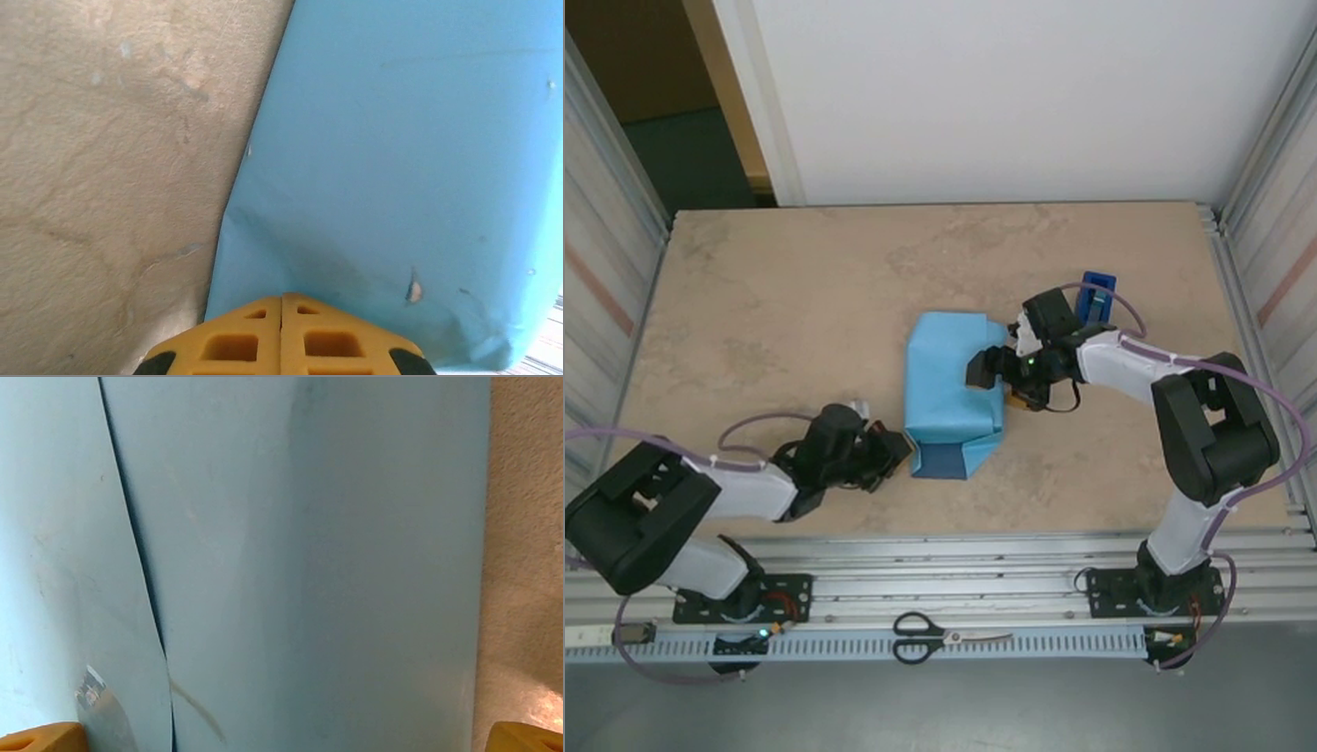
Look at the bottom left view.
To bring the fingertips to the paper at [298, 524], the gripper must move 2 millimetres to the right, 46 millimetres up and 0 millimetres forward.
